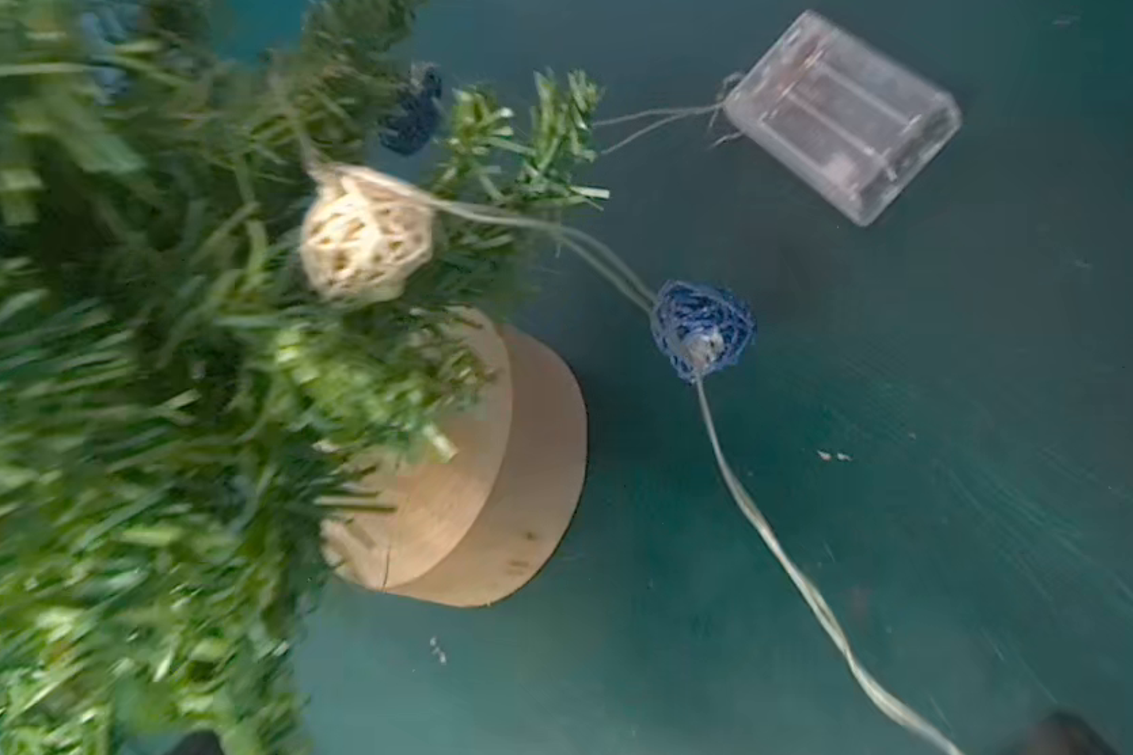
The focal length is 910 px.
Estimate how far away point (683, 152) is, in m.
0.397
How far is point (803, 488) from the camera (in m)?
0.309
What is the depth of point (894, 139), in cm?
32.6
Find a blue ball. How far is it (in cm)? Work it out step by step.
Location: (699, 319)
Opposite edges: (670, 282), (730, 366)
Size in pixels = √((730 - 670)² + (366 - 282)²) = 103 px
True size ≈ 3.0 cm
Distance from the camera = focal length × true size / size in pixels = 910 × 3.0 / 103 = 26.5 cm
